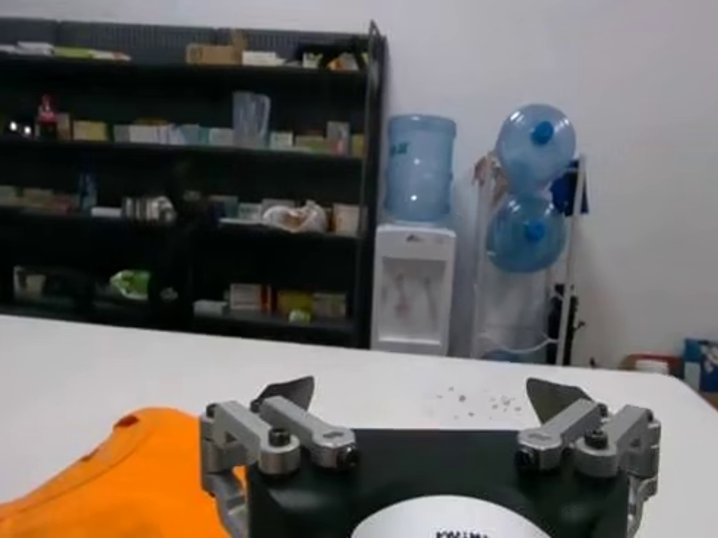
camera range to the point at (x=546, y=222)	159.2 centimeters
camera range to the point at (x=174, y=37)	213.0 centimeters
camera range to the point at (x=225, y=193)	219.8 centimeters
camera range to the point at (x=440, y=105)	201.1 centimeters
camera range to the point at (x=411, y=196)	183.6 centimeters
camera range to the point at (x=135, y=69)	202.4 centimeters
